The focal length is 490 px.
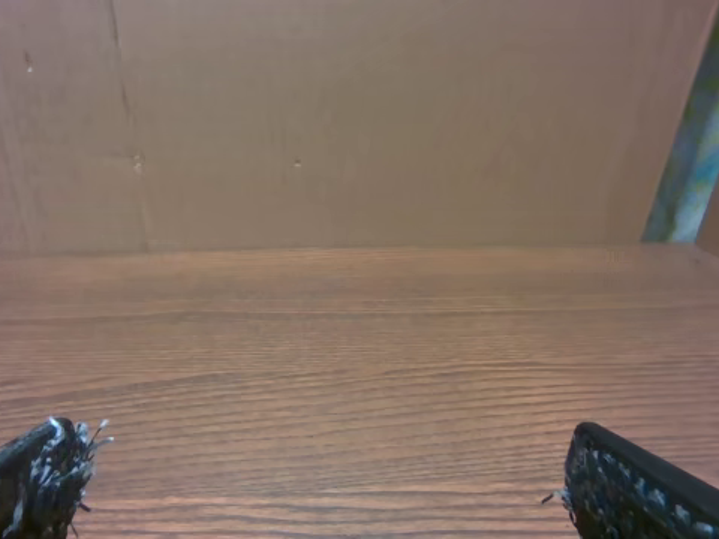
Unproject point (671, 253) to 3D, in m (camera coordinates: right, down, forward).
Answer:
(0.410, -0.021, 0.658)

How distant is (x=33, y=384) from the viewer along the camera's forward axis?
0.38m

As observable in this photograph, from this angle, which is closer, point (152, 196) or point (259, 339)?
point (259, 339)

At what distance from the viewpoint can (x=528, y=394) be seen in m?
0.39

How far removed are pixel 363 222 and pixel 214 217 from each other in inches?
7.47

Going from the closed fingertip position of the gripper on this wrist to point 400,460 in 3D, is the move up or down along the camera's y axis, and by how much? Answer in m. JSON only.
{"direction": "down", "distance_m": 0.093}

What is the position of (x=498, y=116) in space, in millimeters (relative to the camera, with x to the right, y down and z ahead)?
(167, -186, 595)

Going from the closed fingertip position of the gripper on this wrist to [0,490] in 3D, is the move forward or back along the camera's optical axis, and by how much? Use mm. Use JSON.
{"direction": "back", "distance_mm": 29}

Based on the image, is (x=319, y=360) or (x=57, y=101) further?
(x=57, y=101)

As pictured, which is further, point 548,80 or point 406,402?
point 548,80

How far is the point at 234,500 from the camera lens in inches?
11.46

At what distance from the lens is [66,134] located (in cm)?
54.4

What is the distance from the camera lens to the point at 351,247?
64.6cm

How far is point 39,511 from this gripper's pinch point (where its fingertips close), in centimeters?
5.1

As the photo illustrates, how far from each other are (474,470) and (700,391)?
0.22 meters

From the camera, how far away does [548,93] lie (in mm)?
591

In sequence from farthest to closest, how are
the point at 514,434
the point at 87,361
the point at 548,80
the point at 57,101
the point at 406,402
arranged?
the point at 548,80 → the point at 57,101 → the point at 87,361 → the point at 406,402 → the point at 514,434

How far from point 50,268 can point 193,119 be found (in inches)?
9.88

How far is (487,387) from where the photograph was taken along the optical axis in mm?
398

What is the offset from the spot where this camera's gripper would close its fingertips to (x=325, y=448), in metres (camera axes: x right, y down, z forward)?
(-0.018, 0.088, 0.238)

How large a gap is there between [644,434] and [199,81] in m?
0.54

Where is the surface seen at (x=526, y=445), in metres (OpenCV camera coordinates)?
(0.116, 0.122, 0.343)

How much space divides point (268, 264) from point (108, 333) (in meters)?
0.20

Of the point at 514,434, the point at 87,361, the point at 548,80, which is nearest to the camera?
the point at 514,434

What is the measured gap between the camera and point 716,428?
36.6cm

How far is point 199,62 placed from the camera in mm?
530

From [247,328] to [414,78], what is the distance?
1.122 ft
